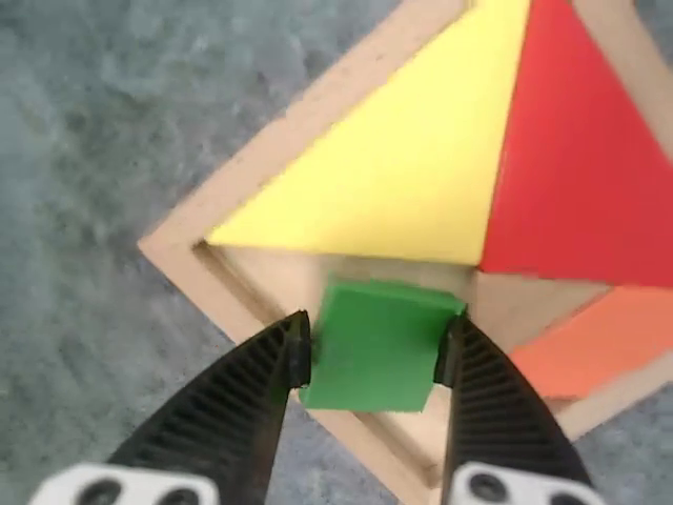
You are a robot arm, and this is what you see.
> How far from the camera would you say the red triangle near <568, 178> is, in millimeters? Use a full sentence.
The red triangle near <568, 178> appears at a camera distance of 115 millimeters.
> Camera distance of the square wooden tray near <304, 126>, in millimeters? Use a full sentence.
Measured from the camera, the square wooden tray near <304, 126> is 116 millimeters away.
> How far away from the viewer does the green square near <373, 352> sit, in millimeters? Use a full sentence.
Relative to the camera, the green square near <373, 352> sits at a depth of 129 millimeters.
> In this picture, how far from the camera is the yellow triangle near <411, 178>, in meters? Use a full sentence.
Seen from the camera, the yellow triangle near <411, 178> lies at a depth of 0.118 meters.
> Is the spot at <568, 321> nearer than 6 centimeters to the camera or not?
no
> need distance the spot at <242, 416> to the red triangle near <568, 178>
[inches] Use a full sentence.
In the real scene, the spot at <242, 416> and the red triangle near <568, 178> are separated by 3.6 inches, point to point.
